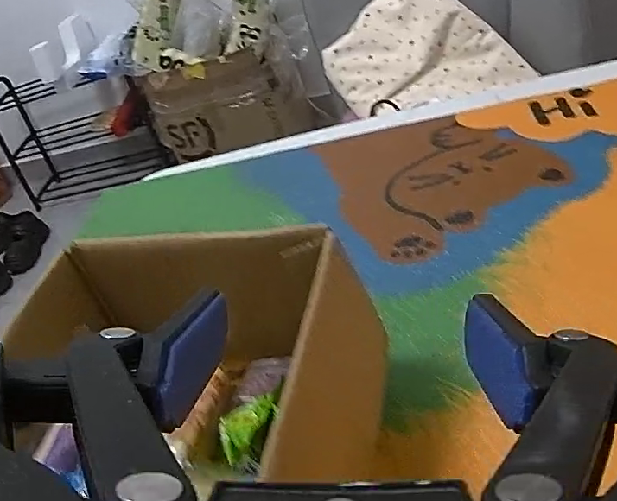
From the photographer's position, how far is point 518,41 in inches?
39.17

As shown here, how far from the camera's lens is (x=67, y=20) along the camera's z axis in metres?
1.994

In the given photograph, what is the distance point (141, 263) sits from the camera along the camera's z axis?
0.330 meters

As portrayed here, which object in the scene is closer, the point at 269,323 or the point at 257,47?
the point at 269,323

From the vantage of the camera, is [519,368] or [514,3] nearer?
[519,368]

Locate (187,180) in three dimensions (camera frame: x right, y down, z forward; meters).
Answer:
(-0.111, -0.062, 0.586)

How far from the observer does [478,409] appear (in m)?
0.308

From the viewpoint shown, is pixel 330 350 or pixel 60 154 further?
pixel 60 154

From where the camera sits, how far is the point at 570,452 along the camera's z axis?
0.218 feet

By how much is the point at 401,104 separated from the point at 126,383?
37.83 inches

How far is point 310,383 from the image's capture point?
234 mm

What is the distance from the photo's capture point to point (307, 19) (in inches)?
40.30

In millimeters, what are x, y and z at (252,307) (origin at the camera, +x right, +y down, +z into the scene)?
(-28, 29, 328)

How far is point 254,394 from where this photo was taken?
1.027ft

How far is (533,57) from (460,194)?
65.3cm

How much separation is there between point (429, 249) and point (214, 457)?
20.0 centimetres

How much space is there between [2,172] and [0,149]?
9.9cm

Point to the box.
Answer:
[322,340]

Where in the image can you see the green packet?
(250, 430)
